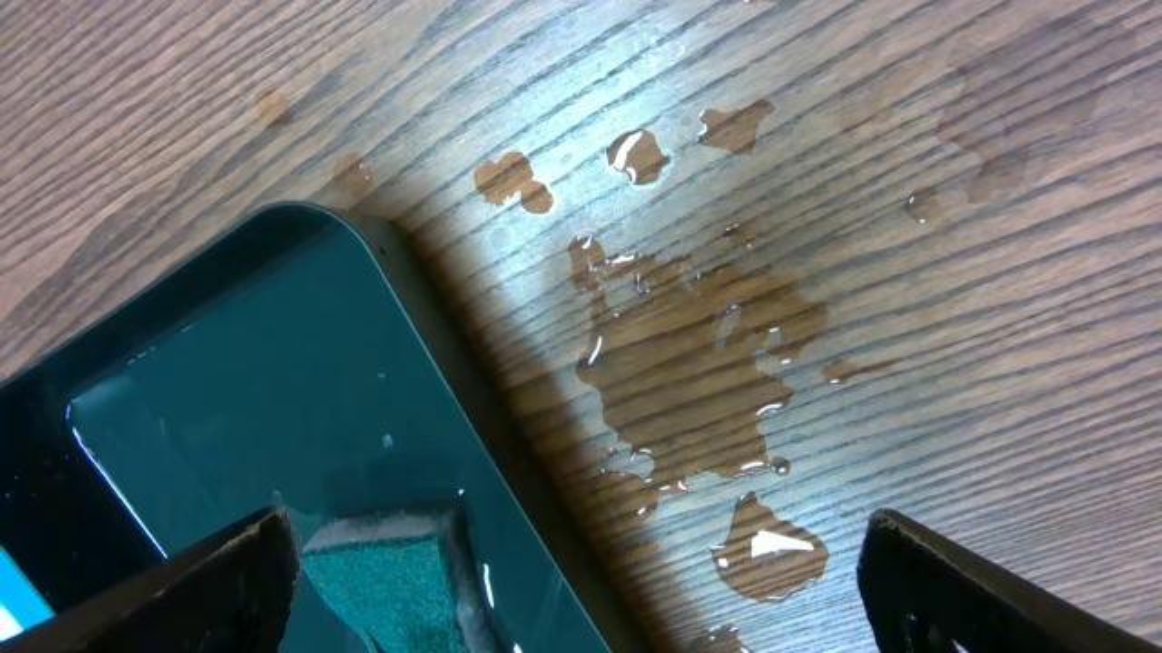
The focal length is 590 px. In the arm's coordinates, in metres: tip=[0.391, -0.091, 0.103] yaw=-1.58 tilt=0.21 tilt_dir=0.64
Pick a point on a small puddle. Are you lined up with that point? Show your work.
Small puddle: at (699, 363)
Spot straight below the gripper: (618, 344)
Error right in the picture ≈ 0.028 m
Error up in the picture ≈ -0.006 m
Picture right, in the arm's axes = (cos(yaw), sin(yaw)) = (cos(-1.58), sin(-1.58)) = (-0.009, -1.000)
Picture up, in the arm's axes = (-sin(yaw), cos(yaw)) = (1.000, -0.009)
Move = error right × picture right + error up × picture up = 0.028 × (-0.009, -1.000) + (-0.006) × (1.000, -0.009) = (-0.006, -0.028) m
New position = tip + move = (0.391, -0.091) + (-0.006, -0.028) = (0.385, -0.119) m
Length of the move = √((-0.006)² + (-0.028)²) = 0.029 m
Lined up (within 0.02 m)? 0.029 ≥ 0.02, so no
